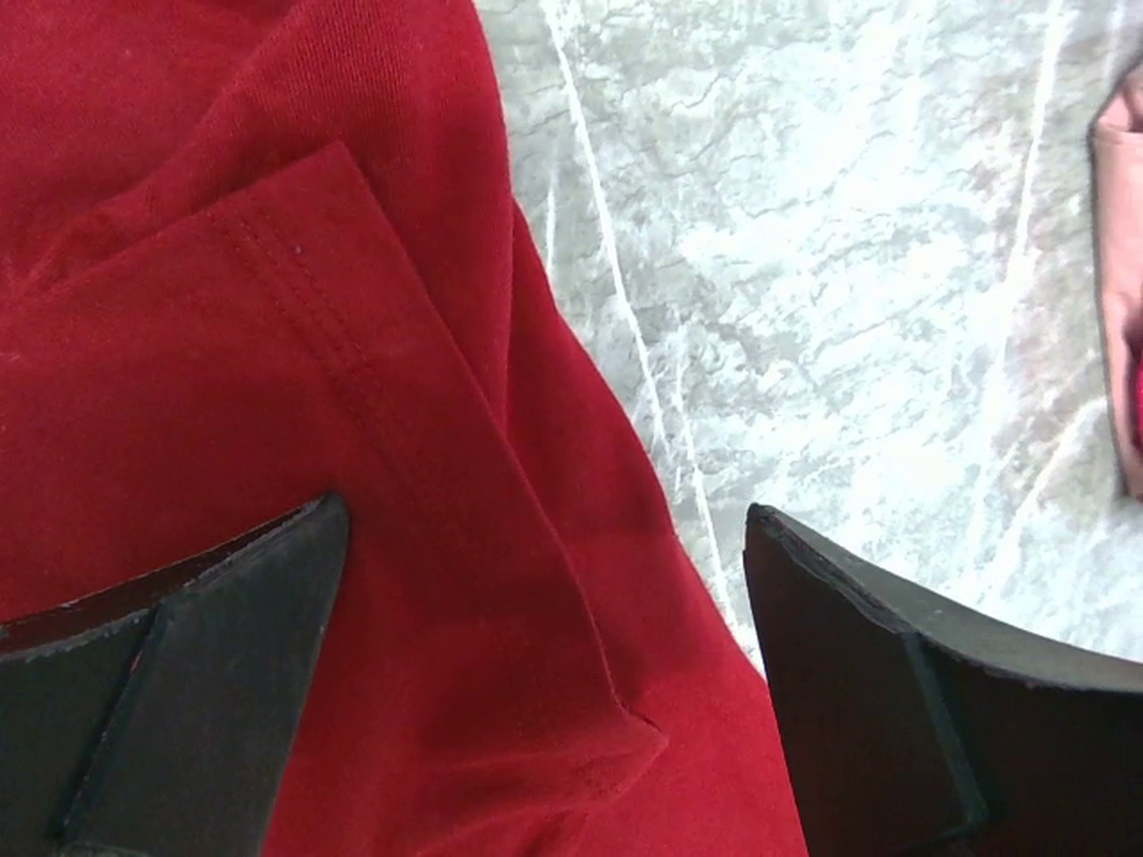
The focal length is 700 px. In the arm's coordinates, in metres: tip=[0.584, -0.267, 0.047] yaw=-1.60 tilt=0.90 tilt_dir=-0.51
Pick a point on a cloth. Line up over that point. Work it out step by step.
Cloth: pixel (447, 447)
Spot straight below the gripper: (519, 506)
Error right in the image ≈ -0.016 m
Error up in the image ≈ 0.015 m
Image right, in the arm's axes = (cos(yaw), sin(yaw)) = (cos(-1.60), sin(-1.60)) = (-0.029, -1.000)
Image up, in the arm's axes = (-sin(yaw), cos(yaw)) = (1.000, -0.029)
Move = error right × image right + error up × image up = -0.016 × (-0.029, -1.000) + 0.015 × (1.000, -0.029) = (0.015, 0.016) m
New position = tip + move = (0.584, -0.267) + (0.015, 0.016) = (0.599, -0.251) m
Distance to move = √(0.015² + 0.016²) = 0.022 m
Lined up before moving (within 0.02 m)? 0.022 ≥ 0.02, so no
